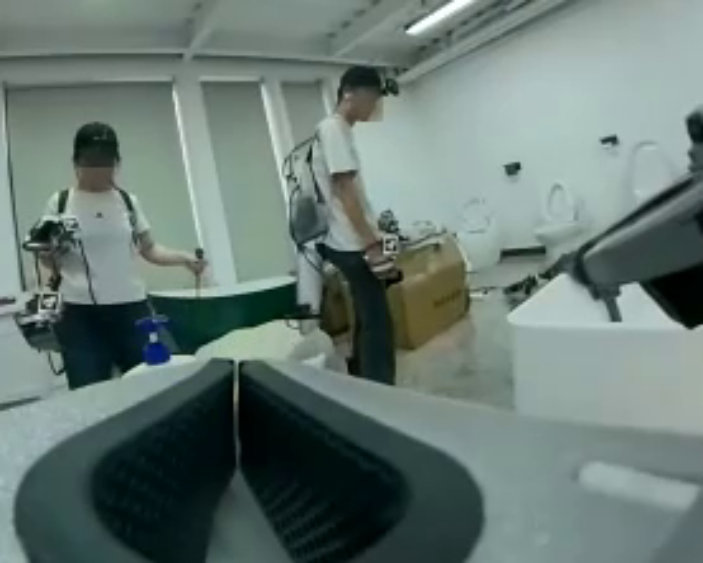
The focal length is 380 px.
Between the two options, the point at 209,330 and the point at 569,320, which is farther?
the point at 209,330

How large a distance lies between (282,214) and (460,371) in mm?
2285

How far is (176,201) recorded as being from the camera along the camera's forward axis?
307.7 cm

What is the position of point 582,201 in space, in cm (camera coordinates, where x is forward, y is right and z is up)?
(408.0, 253.1, 73.1)

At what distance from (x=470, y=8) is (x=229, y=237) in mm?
3624

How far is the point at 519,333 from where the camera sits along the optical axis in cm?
132.0

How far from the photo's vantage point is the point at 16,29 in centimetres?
171.8

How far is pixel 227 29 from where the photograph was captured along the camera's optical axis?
2903mm

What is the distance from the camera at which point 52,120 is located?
2269 mm

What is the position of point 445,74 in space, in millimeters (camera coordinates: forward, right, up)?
(4566, 1329, 2545)

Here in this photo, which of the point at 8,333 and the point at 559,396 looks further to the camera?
the point at 8,333

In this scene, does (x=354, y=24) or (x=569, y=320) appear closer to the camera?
(x=569, y=320)

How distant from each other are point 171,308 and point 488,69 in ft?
14.11

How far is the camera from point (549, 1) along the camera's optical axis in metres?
3.20

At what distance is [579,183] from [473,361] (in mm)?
2794

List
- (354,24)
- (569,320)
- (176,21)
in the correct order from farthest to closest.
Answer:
(354,24) → (176,21) → (569,320)

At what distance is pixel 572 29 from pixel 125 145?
4644 millimetres

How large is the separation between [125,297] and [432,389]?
1612 millimetres

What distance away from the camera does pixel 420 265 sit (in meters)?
2.94

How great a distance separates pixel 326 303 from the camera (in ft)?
10.22

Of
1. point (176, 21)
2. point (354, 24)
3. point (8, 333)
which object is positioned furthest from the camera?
point (354, 24)

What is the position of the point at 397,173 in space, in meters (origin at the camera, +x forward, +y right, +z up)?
(4.784, 0.605, 1.315)

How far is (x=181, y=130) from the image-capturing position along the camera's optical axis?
3041 millimetres
